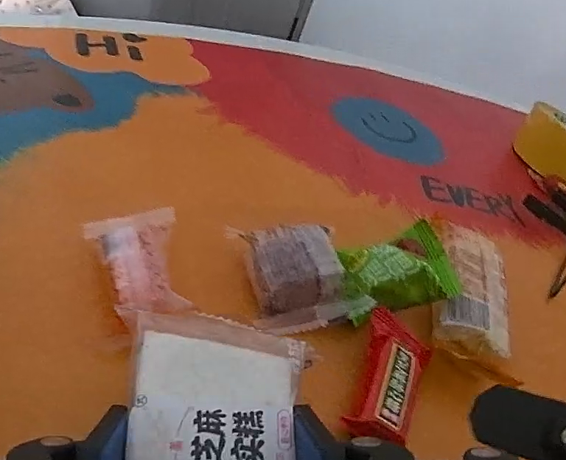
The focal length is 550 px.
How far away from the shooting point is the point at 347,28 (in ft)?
5.49

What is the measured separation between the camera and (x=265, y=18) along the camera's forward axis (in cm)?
193.1

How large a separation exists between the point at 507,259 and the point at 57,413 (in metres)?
0.28

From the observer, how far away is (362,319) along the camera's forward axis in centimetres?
23.5

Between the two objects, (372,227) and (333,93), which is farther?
(333,93)

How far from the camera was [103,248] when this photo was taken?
0.21m

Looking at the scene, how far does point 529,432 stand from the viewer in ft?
0.43

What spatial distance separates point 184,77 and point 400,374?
0.852 ft

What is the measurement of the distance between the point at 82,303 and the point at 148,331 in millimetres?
73

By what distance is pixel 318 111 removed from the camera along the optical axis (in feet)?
1.30

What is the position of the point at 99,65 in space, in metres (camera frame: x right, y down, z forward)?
(-0.123, -0.117, 0.355)

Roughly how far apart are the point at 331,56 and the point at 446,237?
0.861 feet

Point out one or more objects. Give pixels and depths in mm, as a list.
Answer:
- black sesame cake packet (210, 419): 132 mm

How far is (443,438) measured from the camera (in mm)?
215

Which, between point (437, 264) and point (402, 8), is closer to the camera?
point (437, 264)

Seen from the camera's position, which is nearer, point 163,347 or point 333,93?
point 163,347

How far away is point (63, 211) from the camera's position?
0.24 meters

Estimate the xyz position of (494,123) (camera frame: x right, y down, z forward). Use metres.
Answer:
(0.214, -0.110, 0.518)
